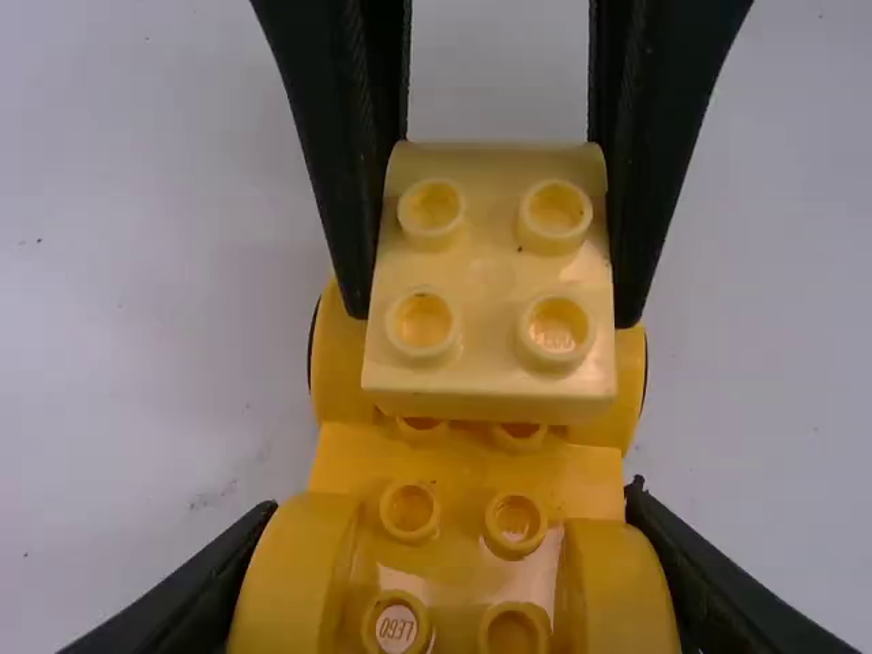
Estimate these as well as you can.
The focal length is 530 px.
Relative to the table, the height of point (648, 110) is 6.8 centimeters.
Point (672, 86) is 7.1 centimeters above the table.
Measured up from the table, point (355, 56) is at 7.0 centimeters.
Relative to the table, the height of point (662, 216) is 5.7 centimeters.
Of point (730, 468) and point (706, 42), point (706, 42) is higher.
